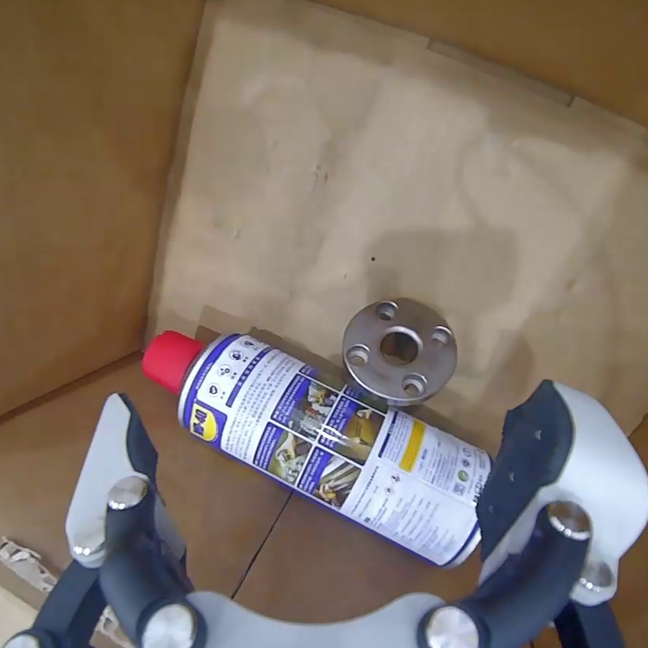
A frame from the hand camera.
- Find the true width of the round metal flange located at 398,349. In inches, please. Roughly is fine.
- About 2 in across.
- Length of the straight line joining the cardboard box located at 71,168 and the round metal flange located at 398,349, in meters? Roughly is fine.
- approx 0.17 m
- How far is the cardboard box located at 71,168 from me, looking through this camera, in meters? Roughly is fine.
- Estimated at 0.15 m.
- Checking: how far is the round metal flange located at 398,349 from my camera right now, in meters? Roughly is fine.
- 0.19 m.
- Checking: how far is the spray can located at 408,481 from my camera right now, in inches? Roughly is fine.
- Looks like 7 in.
